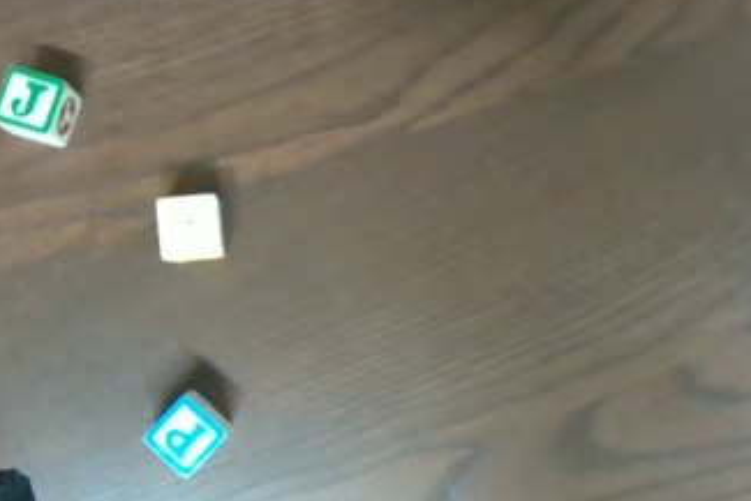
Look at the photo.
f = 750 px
The true width of the cube at x=186, y=435 is 34 mm.
The camera's distance to the cube at x=186, y=435 comes out to 370 mm.
